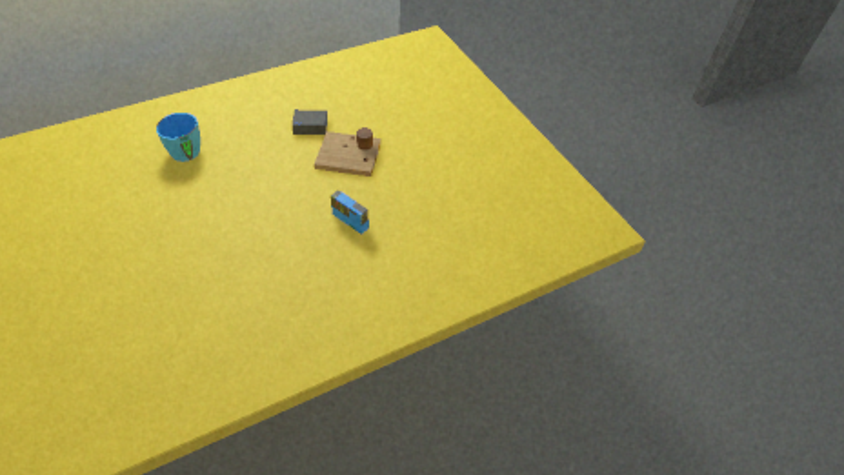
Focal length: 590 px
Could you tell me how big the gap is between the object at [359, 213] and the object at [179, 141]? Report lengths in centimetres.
27

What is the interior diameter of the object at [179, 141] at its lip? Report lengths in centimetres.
6

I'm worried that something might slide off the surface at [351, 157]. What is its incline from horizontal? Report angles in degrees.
2

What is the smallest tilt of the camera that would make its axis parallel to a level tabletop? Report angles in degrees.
52

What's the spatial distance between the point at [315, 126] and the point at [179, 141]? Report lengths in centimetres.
23

